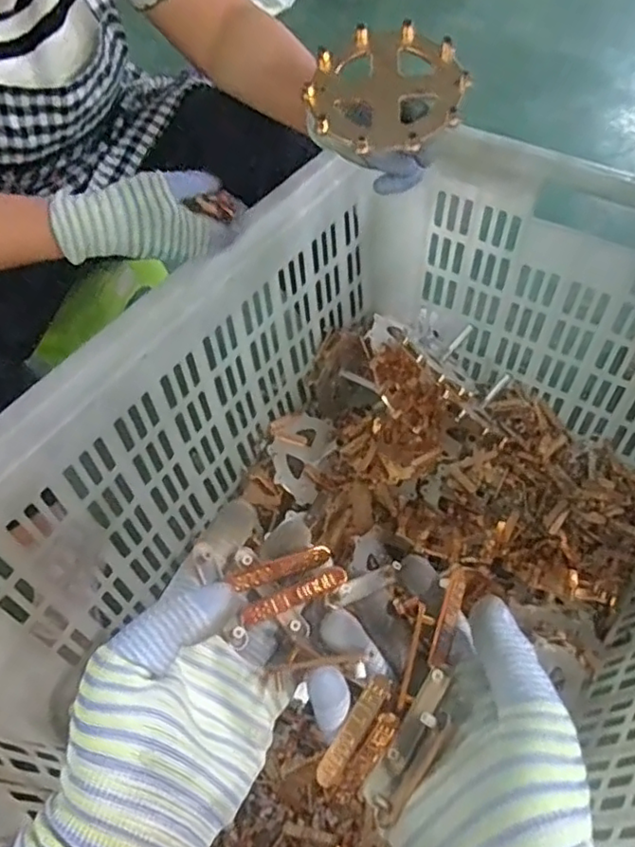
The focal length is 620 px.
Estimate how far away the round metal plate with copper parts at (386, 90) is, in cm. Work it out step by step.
Opposite edges: (305, 88), (468, 88)
Actual size ≈ 13.8 cm
Size in pixels = 468 − 305 = 163 px
Depth = focal length × actual size / size in pixels = 620 × 13.8 / 163 = 52.5 cm
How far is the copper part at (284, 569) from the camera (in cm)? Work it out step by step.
Opposite edges: (229, 584), (330, 552)
Actual size ≈ 5.5 cm
Size in pixels = √((330 − 229)² + (584 − 552)²) = 106 px
Depth = focal length × actual size / size in pixels = 620 × 5.5 / 106 = 32.2 cm
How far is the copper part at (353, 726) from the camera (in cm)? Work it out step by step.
Opposite edges: (384, 678), (320, 787)
Actual size ≈ 6.1 cm
Size in pixels = √((384 − 320)² + (787 − 678)²) = 126 px
Depth = focal length × actual size / size in pixels = 620 × 6.1 / 126 = 30.0 cm
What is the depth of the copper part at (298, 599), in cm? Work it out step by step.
Opposite edges: (239, 623), (346, 572)
Actual size ≈ 6.1 cm
Size in pixels = √((346 − 239)² + (623 − 572)²) = 119 px
Depth = focal length × actual size / size in pixels = 620 × 6.1 / 119 = 31.8 cm
